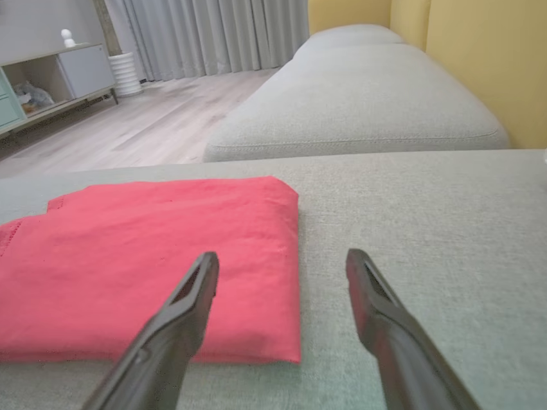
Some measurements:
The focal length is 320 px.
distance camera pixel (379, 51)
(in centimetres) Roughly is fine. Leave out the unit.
116
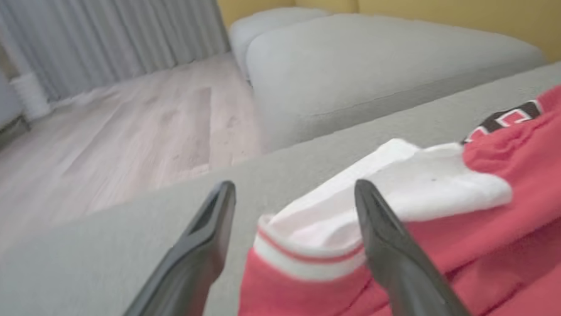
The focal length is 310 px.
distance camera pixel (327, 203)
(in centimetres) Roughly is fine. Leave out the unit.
16
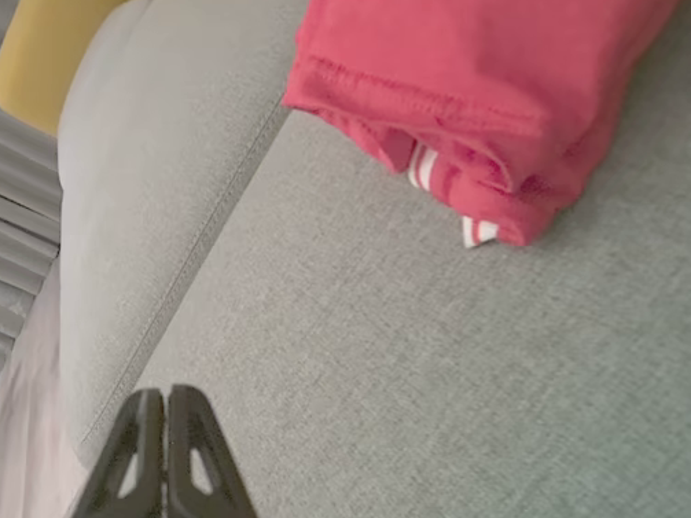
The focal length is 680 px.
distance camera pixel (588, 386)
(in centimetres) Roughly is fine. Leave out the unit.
17
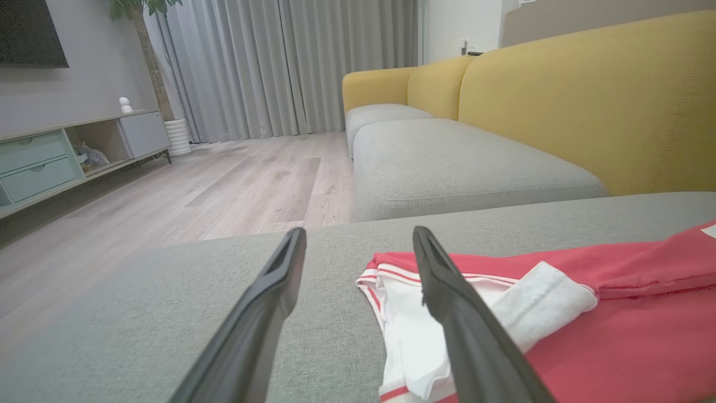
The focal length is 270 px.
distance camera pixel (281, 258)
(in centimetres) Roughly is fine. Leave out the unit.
8
